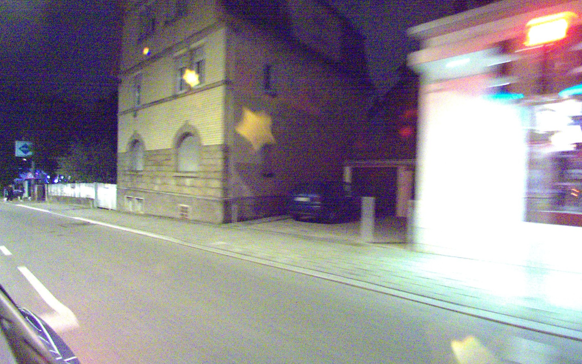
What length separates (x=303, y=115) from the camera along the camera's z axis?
43.0ft

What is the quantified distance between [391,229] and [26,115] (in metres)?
39.0

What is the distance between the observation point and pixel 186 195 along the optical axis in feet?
37.2

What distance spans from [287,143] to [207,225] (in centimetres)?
477

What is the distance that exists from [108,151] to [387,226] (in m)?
21.6

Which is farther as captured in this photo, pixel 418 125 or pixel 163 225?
pixel 418 125

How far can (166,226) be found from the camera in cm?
943

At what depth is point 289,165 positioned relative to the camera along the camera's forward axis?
1257cm

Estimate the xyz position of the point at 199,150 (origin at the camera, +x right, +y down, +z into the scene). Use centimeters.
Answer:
(-326, -110, 1083)

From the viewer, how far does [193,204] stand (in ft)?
36.1

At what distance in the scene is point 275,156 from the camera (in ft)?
39.1

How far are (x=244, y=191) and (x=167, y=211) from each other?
150 inches

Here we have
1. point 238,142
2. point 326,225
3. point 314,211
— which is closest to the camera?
point 326,225

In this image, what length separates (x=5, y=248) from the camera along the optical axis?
6.64 meters

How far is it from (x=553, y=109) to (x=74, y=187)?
2523cm

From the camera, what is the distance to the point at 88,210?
1602 cm

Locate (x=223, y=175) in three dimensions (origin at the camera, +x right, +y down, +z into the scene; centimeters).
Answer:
(-226, -22, 1009)

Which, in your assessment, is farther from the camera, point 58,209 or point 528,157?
point 58,209

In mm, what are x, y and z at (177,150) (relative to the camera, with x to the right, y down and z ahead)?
(-4589, -1247, 12156)

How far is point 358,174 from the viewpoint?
14.0 m

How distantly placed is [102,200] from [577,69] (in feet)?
66.4

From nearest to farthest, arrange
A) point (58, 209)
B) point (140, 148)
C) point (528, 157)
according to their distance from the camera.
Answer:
point (528, 157), point (140, 148), point (58, 209)

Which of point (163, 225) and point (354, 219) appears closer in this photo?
point (163, 225)
